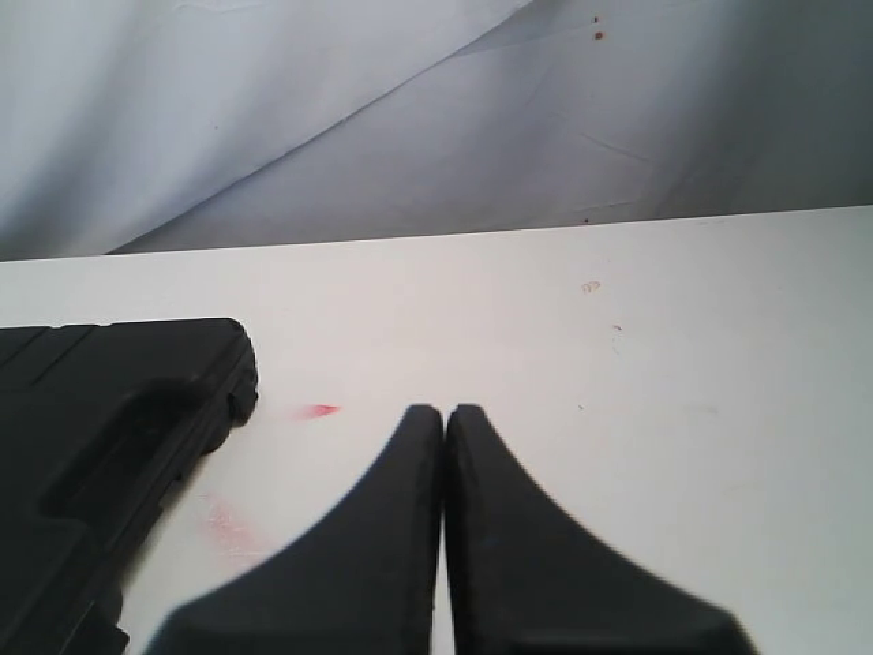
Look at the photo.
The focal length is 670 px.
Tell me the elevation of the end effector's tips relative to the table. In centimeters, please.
19.7 centimetres

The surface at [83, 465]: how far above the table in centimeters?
4.8 centimetres

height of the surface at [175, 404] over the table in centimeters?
4.3 centimetres

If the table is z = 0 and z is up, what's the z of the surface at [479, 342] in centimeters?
0.0 centimetres

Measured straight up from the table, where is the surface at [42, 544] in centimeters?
5.7 centimetres

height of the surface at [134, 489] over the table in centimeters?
4.1 centimetres

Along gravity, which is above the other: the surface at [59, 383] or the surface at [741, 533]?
the surface at [59, 383]

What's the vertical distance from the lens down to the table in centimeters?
28.5 centimetres

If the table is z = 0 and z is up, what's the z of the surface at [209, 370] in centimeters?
5.2 centimetres

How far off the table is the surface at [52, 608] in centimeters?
4.9 centimetres

